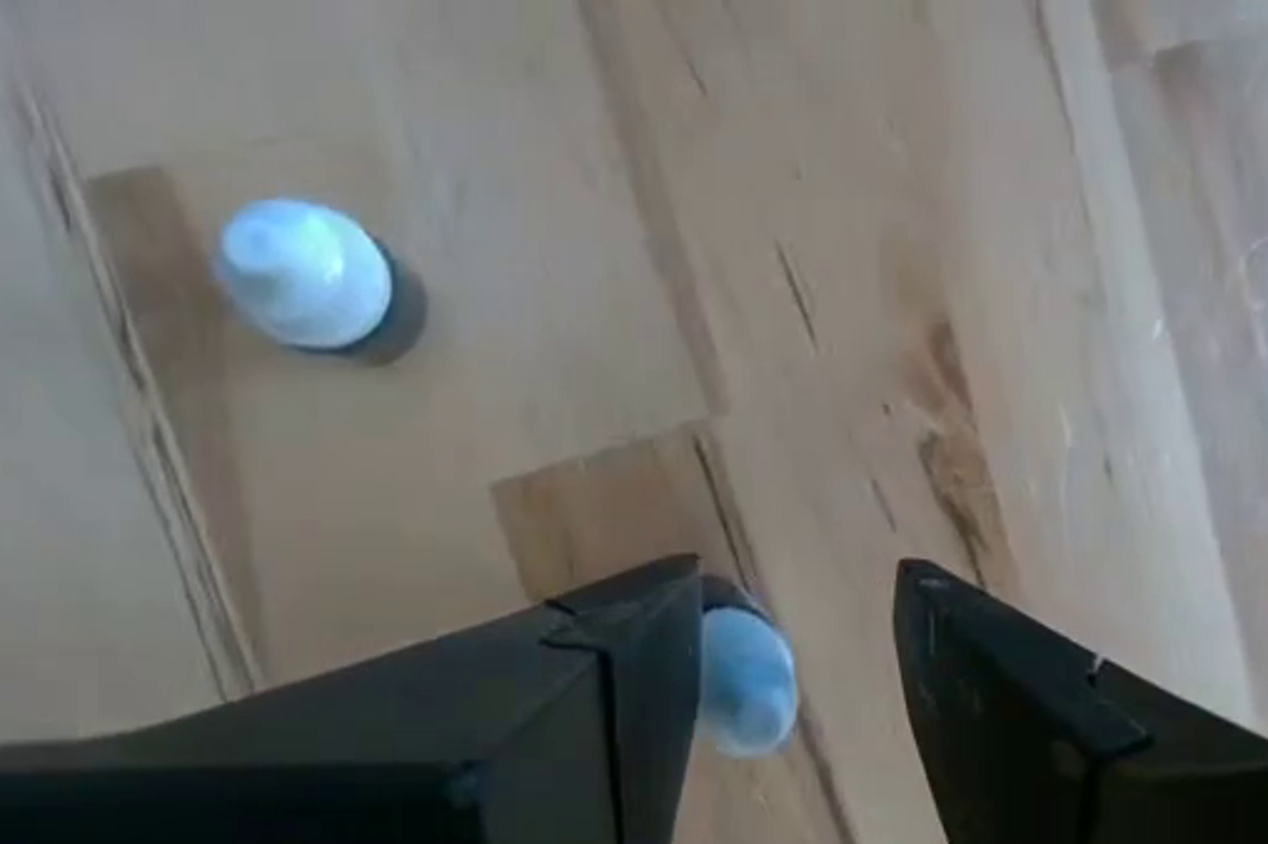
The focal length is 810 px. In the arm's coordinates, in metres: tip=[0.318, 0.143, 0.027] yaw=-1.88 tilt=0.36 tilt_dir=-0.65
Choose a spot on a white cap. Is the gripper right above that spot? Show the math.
White cap: at (303, 265)
Going straight down, the gripper lands at: (763, 551)
Offset right in the picture ≈ -0.061 m
Offset up in the picture ≈ 0.039 m
Picture right, in the arm's axes = (cos(yaw), sin(yaw)) = (cos(-1.88), sin(-1.88)) = (-0.304, -0.953)
Picture up, in the arm's axes = (-sin(yaw), cos(yaw)) = (0.953, -0.304)
Move = offset right · picture right + offset up · picture up = -0.061 · (-0.304, -0.953) + 0.039 · (0.953, -0.304) = (0.056, 0.046) m
Target = tip + move = (0.318, 0.143) + (0.056, 0.046) = (0.374, 0.189) m
Distance to move = √(0.056² + 0.046²) = 0.072 m
Lined up (within 0.02 m)? 0.072 ≥ 0.02, so no
